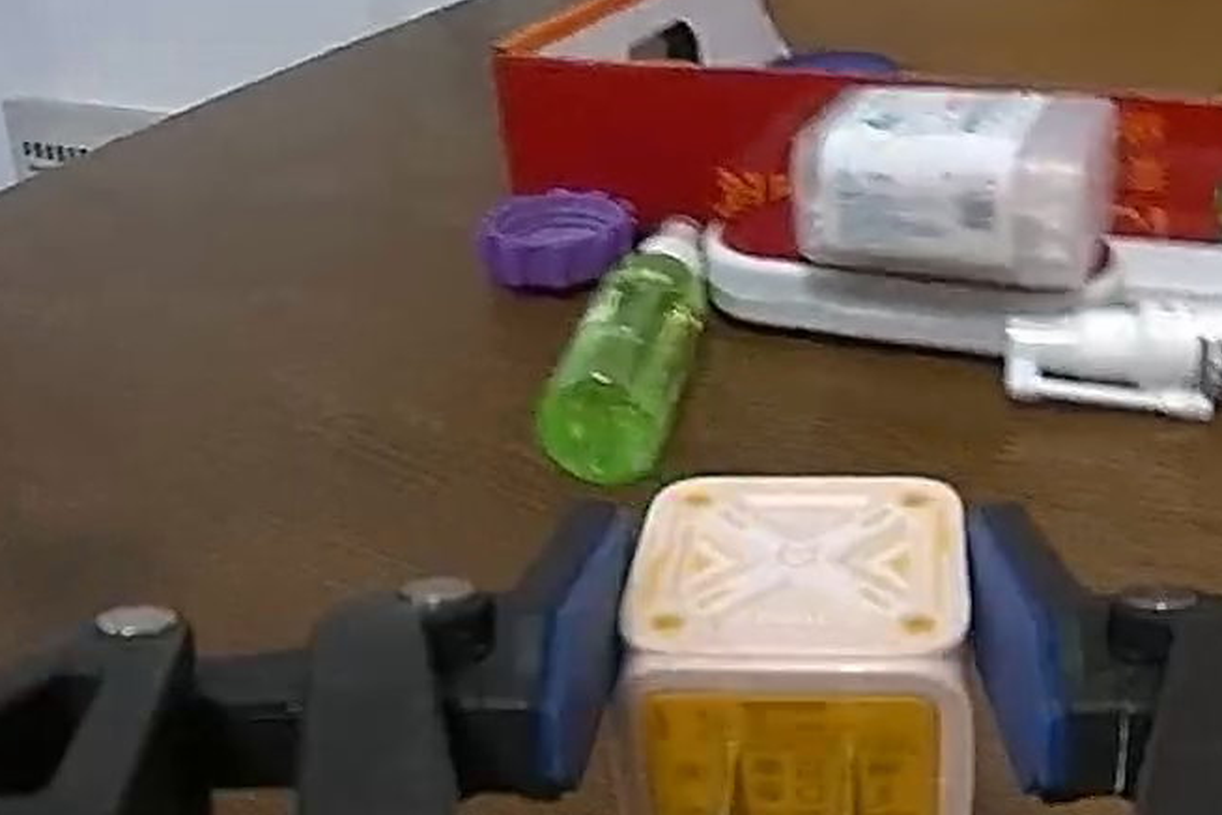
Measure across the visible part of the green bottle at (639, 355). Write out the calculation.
Real span ≈ 3.3 cm
Edges: (572, 333), (691, 372)
Span in pixels = √((691 − 572)² + (372 − 333)²) = 125 px
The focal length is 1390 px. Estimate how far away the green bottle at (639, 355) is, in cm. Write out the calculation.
Depth = focal length × real span ÷ span in pixels = 1390 × 3.3 ÷ 125 = 36.7 cm
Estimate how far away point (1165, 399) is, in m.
0.369
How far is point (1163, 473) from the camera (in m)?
0.344
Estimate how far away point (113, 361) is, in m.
0.424
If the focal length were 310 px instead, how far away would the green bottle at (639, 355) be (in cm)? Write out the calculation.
Depth = focal length × real span ÷ span in pixels = 310 × 3.3 ÷ 125 = 8.2 cm
